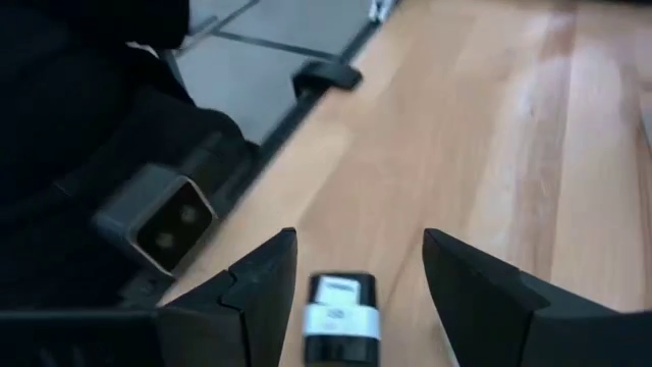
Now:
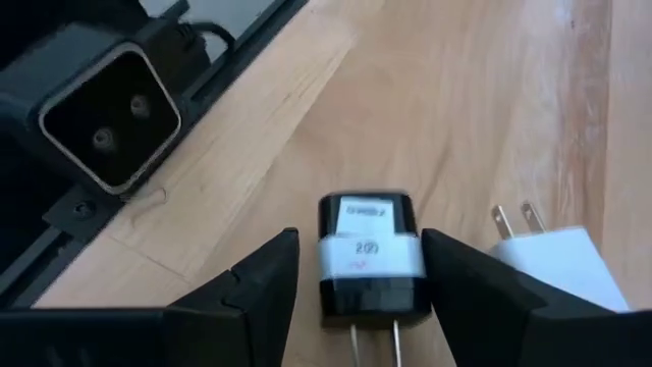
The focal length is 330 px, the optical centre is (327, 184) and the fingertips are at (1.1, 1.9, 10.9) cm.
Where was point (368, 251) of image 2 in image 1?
[337, 317]
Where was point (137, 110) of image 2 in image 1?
[186, 217]
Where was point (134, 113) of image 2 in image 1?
[184, 219]
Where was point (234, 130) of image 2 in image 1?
[254, 220]
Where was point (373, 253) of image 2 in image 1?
[341, 318]
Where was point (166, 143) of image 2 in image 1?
[203, 236]
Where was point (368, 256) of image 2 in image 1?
[337, 320]
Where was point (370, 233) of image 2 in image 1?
[341, 304]
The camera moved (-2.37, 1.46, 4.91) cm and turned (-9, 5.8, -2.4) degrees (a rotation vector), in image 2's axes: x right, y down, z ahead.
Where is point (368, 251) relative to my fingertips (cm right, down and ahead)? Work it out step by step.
In image 1: (337, 317)
Lens distortion: small
Corrected for the turn = (337, 317) rotated by (9, -5.8, 2.4) degrees = (300, 260)
Parallax in x = 300 - 368 = -68 px
Pixels from centre = 300 - 327 = -27 px
Depth = (focal length * move right - pixels from centre * move ahead) / parallax = (330 * (-2.37) - (-27) * 4.91) / (-68) = (-782.1 - (-132.57)) / (-68) = -649.53 / (-68) = 9.6 cm
Right of the camera = (x - centre x) * depth / focal length = (368 - 327) * 9.6 / 330 = 1.2 cm
Down from the camera = (y - centre y) * depth / focal length = (251 - 184) * 9.6 / 330 = 1.9 cm
From the fingertips = (right, down, depth) - fingertips = (1.2, 1.9, 9.6) - (1.1, 1.9, 10.9) = (0.1, 0.0, -1.3) cm
Is that point where the fingertips would close? yes
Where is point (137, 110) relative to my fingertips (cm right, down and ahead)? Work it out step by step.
In image 1: (186, 217)
Lens distortion: small
Corrected for the turn = (186, 217) rotated by (9, -5.8, 2.4) degrees = (145, 158)
Parallax in y = 158 - 110 = 48 px
Pixels from centre = 158 - 184 = -26 px
Depth = (focal length * move down - pixels from centre * move ahead) / parallax = (330 * 1.46 - (-26) * 4.91) / 48 = (481.8 - (-127.66)) / 48 = 609.46 / 48 = 12.7 cm
Right of the camera = (x - centre x) * depth / focal length = (137 - 327) * 12.7 / 330 = -7.3 cm
Down from the camera = (y - centre y) * depth / focal length = (110 - 184) * 12.7 / 330 = -2.8 cm
From the fingertips = (right, down, depth) - fingertips = (-7.3, -2.8, 12.7) - (1.1, 1.9, 10.9) = (-8.4, -4.7, 1.8) cm
Is that point where the fingertips would close? no
